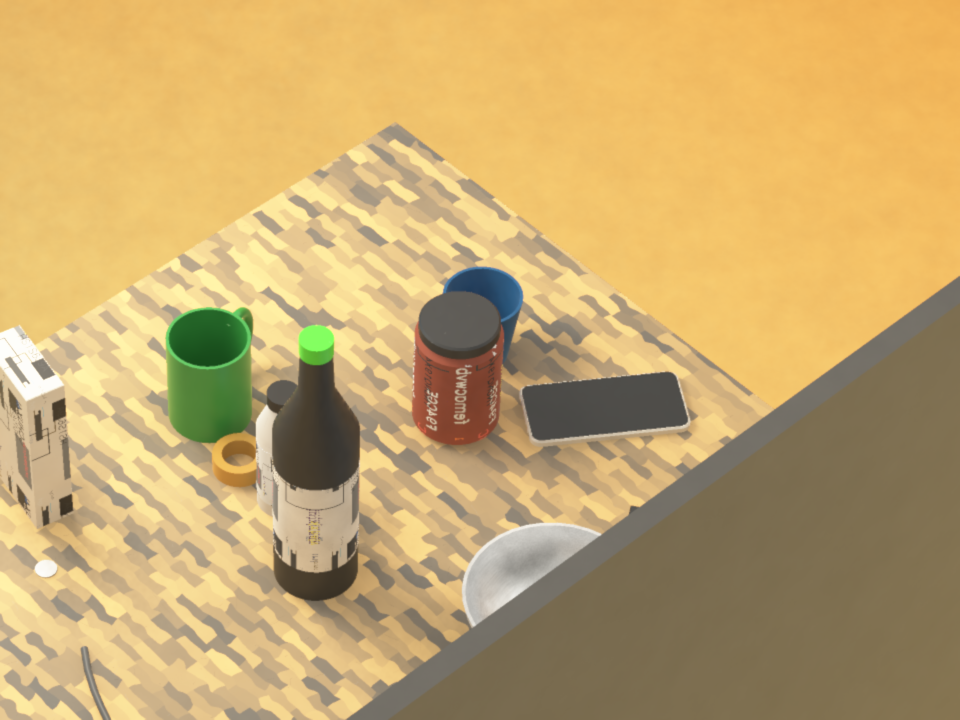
Q1. how far is it the jar at (457, 368) to point (44, 124)
Report lengths in m.
A1. about 1.76m

Q2. Tell me how far into the scene the coin at (46, 569) sits, measured from the camera. Report lengths in m.
A2. about 3.25m

Q3. Estimate, in the real 3D scene, the distance from the coin at (46, 569) to point (796, 457). Report lengths in m.
A3. about 0.80m

Q4. Tell me the distance from the camera to the jar at (457, 368). Report lengths in m.
A4. about 3.29m

Q5. How far away from the viewer does the box at (33, 431) sit (m)?
A5. about 3.19m

